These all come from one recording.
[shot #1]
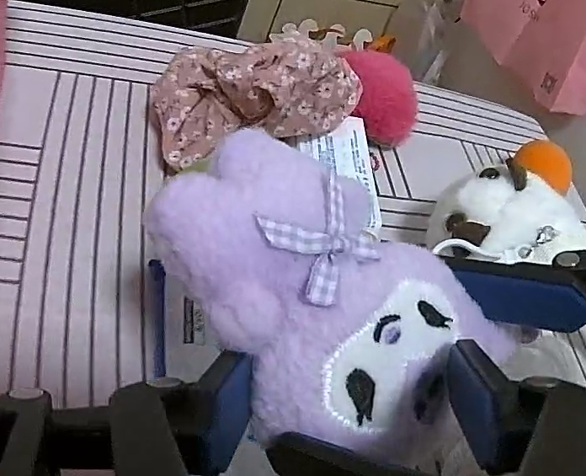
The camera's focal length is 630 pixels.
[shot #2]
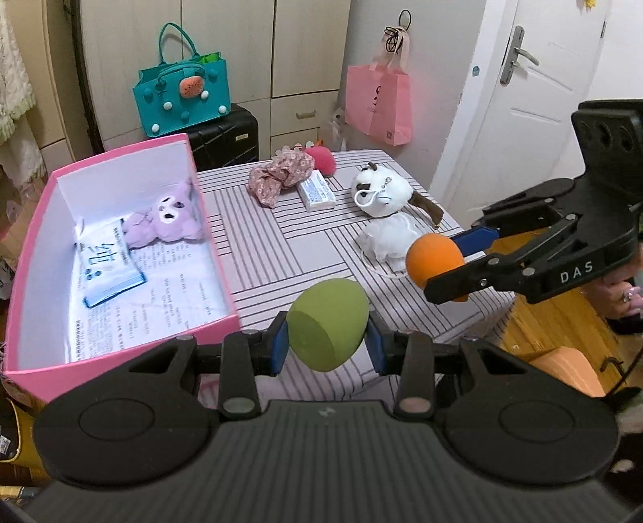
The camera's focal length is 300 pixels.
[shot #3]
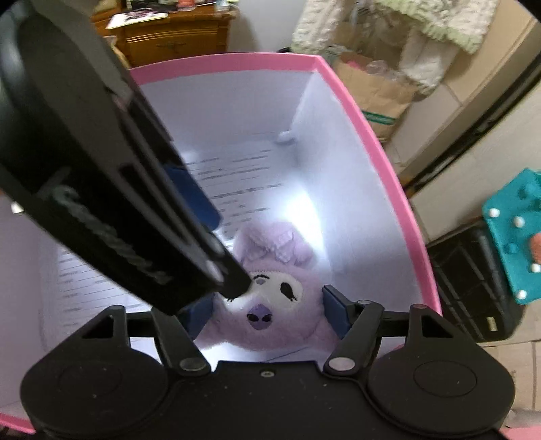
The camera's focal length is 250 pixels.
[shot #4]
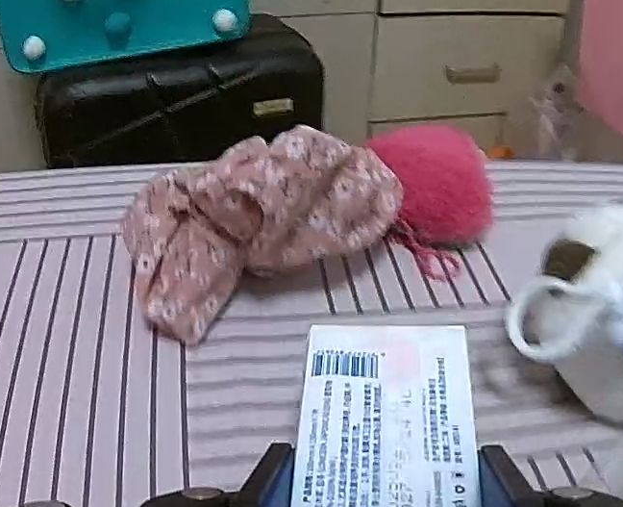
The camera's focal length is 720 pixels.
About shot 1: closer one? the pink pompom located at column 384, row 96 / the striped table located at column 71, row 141 That would be the striped table.
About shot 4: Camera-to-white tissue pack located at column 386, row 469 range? Roughly 145 mm from the viewpoint.
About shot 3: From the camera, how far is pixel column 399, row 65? Estimated at 709 mm.
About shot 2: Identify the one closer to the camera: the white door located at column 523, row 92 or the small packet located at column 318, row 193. It's the small packet.
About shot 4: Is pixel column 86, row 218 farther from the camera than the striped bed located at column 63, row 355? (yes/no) yes
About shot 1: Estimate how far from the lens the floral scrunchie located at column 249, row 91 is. It's roughly 263 mm from the lens.
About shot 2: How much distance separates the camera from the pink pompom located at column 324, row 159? That's 471 mm.
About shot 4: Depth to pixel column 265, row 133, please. I'd estimate 876 mm.
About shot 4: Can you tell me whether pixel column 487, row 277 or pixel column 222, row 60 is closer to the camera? Should be pixel column 487, row 277.
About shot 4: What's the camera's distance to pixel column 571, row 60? 1125 mm, roughly.
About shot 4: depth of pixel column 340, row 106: I'd estimate 1140 mm.
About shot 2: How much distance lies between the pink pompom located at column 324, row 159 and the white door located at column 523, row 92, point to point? Approximately 903 mm.
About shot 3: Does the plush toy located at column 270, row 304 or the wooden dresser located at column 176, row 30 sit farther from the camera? The wooden dresser.
